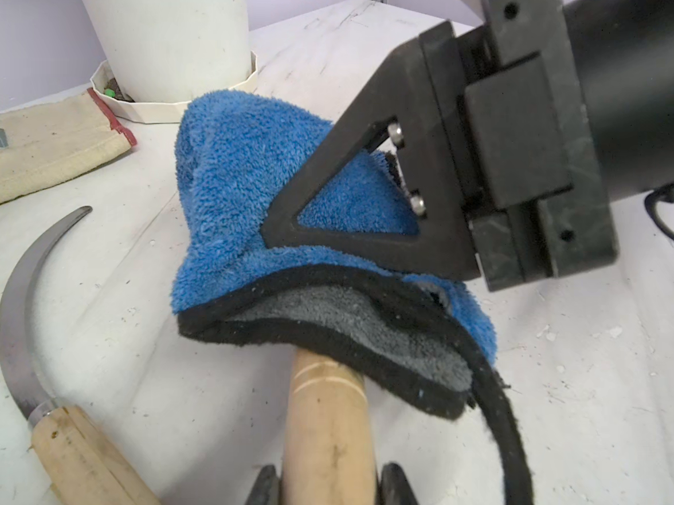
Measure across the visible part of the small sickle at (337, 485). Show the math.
True span ≈ 2.0 cm
Edges: (281, 482), (377, 488)
Span in pixels = √((377 - 281)² + (488 - 482)²) = 96 px
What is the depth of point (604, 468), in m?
0.16
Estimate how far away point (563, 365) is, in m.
0.20
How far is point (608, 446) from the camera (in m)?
0.17
